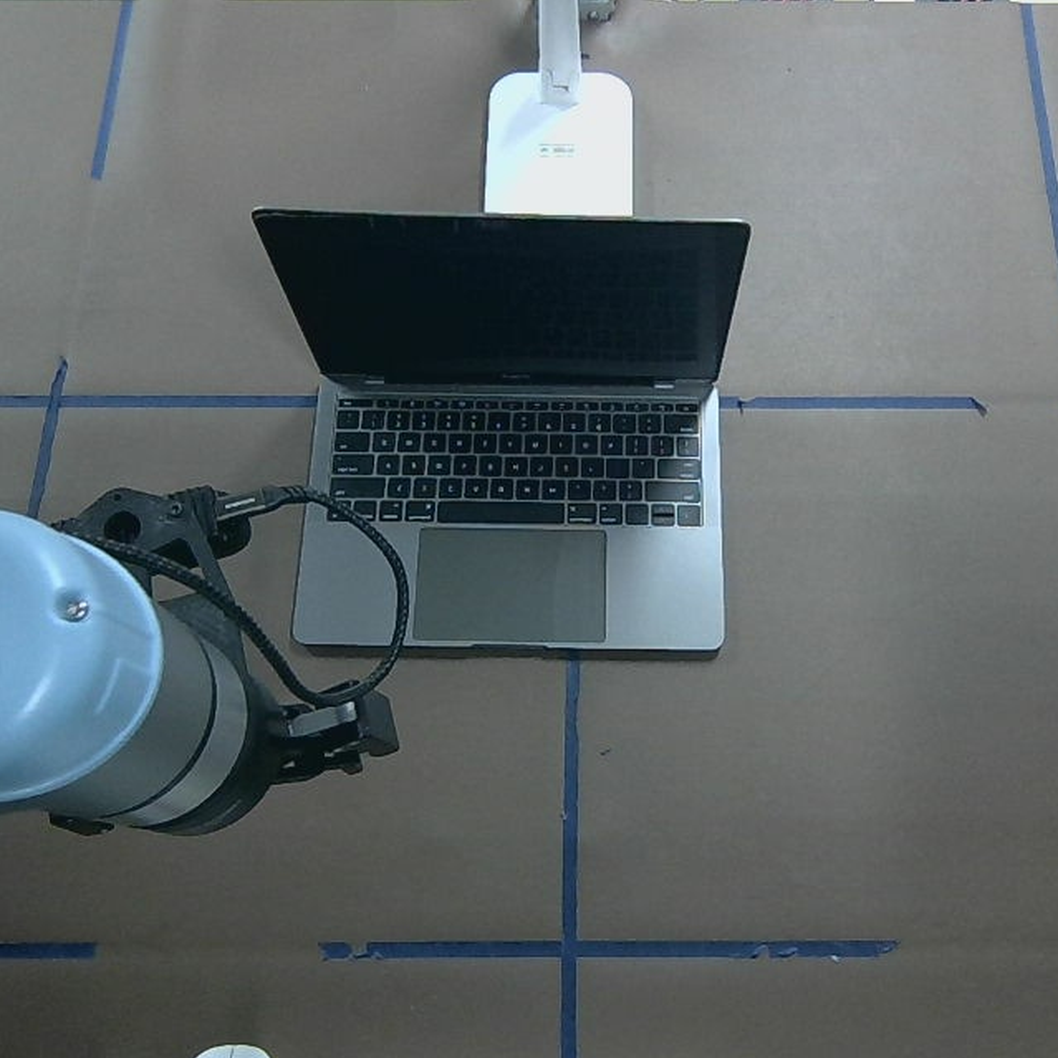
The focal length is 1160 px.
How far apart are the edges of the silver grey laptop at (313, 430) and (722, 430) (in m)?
0.313
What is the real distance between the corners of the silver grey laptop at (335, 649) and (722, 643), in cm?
27.6
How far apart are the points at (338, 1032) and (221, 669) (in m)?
0.416
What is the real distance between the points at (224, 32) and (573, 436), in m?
0.507
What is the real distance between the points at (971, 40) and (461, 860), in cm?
82.4
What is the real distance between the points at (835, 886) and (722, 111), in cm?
64.3
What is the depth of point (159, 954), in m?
0.755
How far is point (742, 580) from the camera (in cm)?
85.2
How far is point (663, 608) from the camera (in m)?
0.827
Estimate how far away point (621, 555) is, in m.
0.842
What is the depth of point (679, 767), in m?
0.798
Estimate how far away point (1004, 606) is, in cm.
84.3
